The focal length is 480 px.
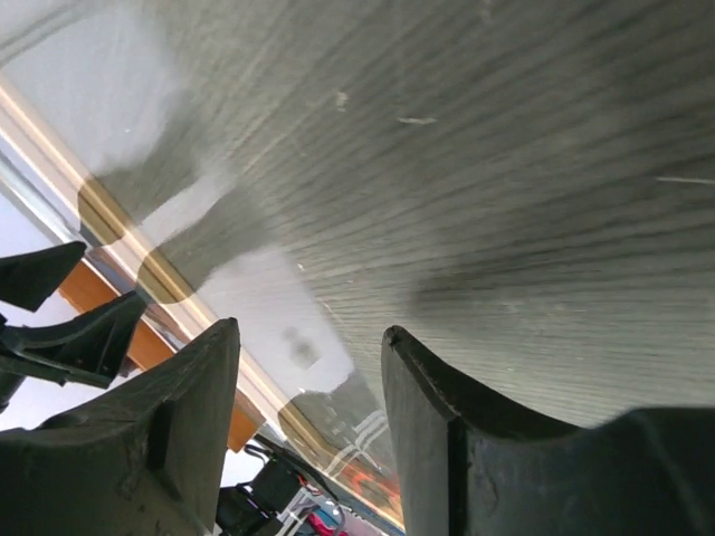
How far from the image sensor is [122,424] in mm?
67

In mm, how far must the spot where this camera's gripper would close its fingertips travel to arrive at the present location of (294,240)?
35

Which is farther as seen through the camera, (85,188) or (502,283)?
(85,188)

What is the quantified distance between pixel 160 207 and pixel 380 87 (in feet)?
0.576

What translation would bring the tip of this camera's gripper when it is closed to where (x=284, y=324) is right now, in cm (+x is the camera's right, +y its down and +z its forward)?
(-2.2, 0.9, 9.7)

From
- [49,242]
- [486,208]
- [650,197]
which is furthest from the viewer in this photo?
[49,242]

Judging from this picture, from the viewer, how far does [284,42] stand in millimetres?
100

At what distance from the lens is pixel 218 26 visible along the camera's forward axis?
0.358 feet

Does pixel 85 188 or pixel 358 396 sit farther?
pixel 85 188

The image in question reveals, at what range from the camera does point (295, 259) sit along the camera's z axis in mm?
178

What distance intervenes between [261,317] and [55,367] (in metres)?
0.183

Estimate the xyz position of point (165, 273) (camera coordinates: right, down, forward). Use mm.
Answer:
(-127, 3, 310)

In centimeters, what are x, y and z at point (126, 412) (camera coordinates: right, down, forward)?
(-3.7, 2.3, 7.5)

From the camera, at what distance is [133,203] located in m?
0.262

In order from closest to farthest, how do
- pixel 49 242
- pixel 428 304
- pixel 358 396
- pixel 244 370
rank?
1. pixel 428 304
2. pixel 358 396
3. pixel 244 370
4. pixel 49 242

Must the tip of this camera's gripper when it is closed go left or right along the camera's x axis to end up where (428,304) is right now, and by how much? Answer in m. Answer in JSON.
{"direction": "right", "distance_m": 0.035}

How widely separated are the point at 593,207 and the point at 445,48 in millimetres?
36

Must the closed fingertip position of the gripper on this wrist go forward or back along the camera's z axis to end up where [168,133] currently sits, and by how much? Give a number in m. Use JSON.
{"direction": "forward", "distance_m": 0.020}

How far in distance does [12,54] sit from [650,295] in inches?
10.30

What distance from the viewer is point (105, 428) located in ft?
0.213

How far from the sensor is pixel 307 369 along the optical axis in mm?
278

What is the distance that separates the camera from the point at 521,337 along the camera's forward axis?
12.4 centimetres

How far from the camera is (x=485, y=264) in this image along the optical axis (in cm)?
11.2

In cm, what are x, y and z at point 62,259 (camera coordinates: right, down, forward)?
(-26.8, -0.8, 41.6)

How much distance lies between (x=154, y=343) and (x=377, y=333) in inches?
21.57

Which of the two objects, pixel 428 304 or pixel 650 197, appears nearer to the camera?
pixel 650 197

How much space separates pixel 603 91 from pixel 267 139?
8.5 centimetres
